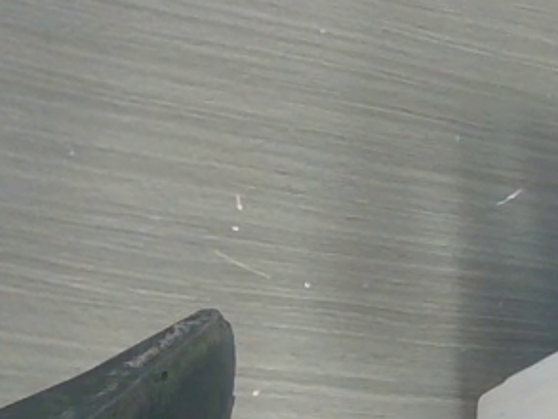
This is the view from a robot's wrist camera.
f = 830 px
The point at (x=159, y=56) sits 22.2 inches from the camera.
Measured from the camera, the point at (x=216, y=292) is 20.0 inches away.
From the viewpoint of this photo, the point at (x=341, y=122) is 22.2 inches away.
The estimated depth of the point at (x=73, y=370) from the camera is 19.0 inches.
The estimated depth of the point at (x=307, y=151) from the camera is 21.8 inches.
